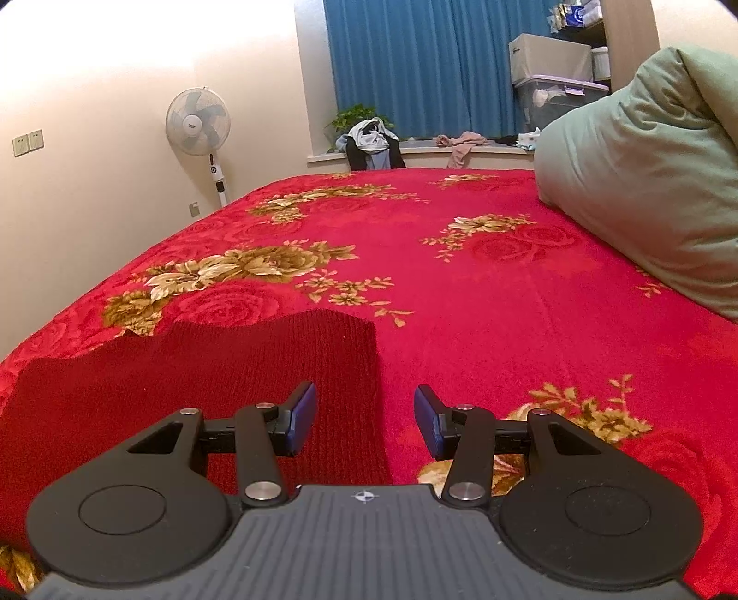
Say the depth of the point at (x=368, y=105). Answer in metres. 2.26
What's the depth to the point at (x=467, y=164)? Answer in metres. 1.77
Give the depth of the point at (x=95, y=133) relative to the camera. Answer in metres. 1.16
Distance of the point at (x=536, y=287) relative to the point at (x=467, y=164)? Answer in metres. 1.56
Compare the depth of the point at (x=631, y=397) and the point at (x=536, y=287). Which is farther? point at (x=536, y=287)
